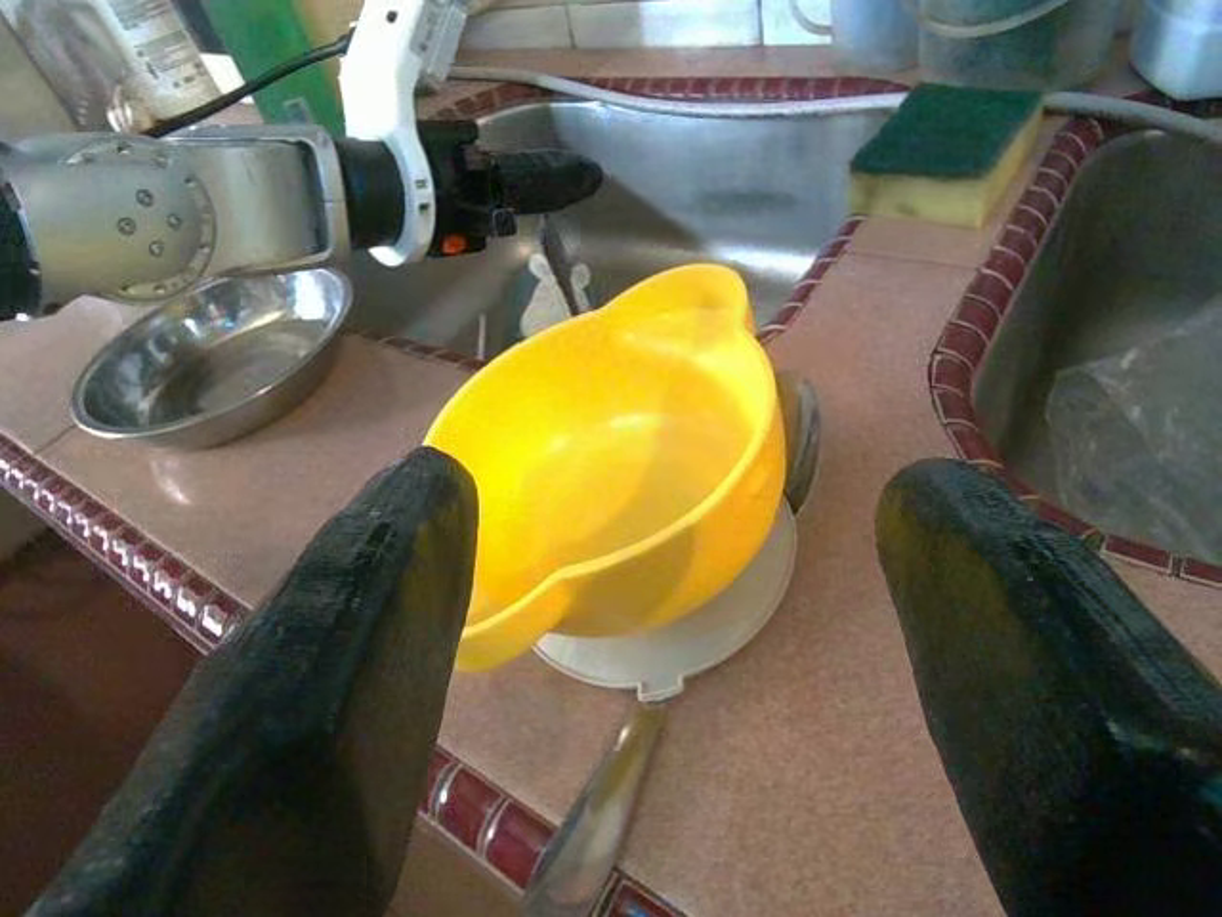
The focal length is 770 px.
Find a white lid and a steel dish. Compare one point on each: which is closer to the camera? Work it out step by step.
White lid: at (722, 633), depth: about 22.1 cm
Steel dish: at (212, 354), depth: about 44.1 cm
Comparison: 22.1 < 44.1
Closer to the camera: white lid
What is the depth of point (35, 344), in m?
0.511
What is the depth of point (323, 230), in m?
0.309
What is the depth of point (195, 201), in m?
0.270
